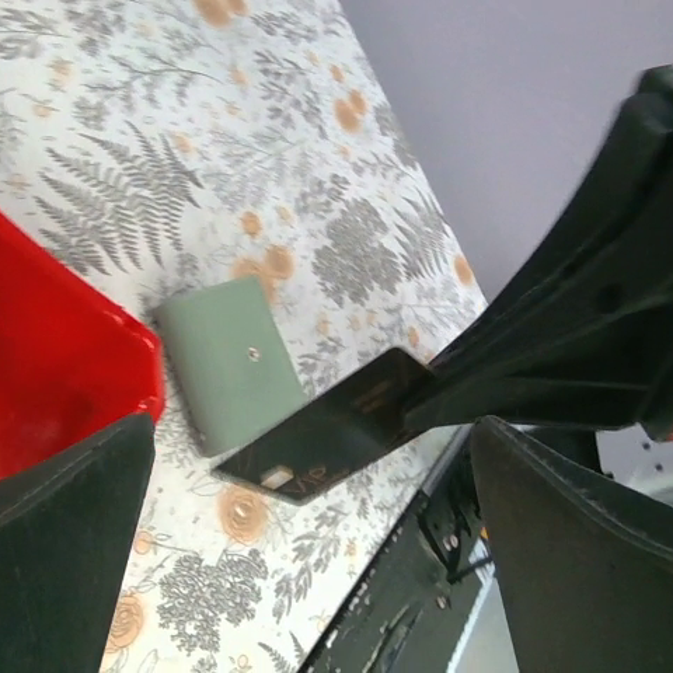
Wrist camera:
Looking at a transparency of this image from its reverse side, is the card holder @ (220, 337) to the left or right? right
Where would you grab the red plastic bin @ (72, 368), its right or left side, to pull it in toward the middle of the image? right
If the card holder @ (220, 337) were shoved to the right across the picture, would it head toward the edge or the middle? the middle
